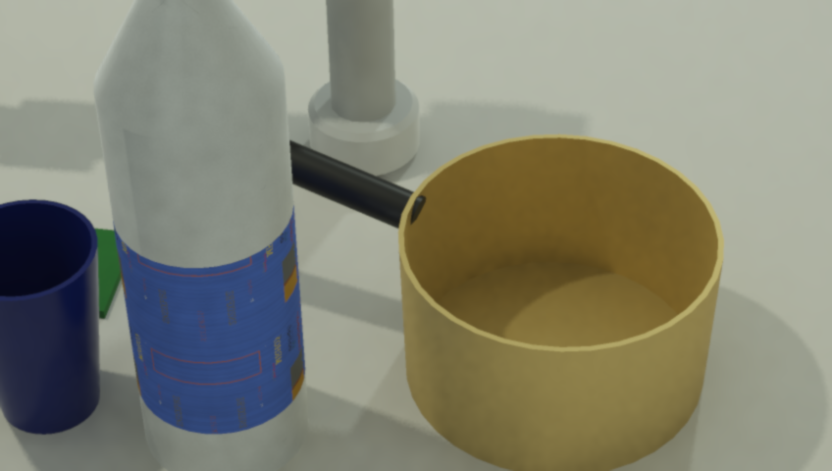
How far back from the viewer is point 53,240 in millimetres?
1051

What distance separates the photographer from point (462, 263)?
3.719ft

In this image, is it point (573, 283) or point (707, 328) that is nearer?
point (707, 328)

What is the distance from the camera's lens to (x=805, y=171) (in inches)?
48.06

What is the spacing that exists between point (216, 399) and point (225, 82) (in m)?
0.188

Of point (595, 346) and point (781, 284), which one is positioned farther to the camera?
point (781, 284)

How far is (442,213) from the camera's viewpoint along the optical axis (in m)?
1.097

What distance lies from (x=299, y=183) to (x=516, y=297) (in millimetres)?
149

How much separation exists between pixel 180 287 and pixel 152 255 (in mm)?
21

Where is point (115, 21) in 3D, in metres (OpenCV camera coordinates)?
(-0.204, -0.146, 1.348)

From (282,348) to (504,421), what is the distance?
12.1 cm

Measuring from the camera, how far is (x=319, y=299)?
3.741ft

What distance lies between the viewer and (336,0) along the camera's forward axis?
1152 millimetres

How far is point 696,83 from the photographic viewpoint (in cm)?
128.8

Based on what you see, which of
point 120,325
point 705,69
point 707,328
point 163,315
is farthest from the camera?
point 705,69

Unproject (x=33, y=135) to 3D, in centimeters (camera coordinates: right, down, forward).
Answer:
(-24.2, -6.3, 125.6)

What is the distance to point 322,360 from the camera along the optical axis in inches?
43.45
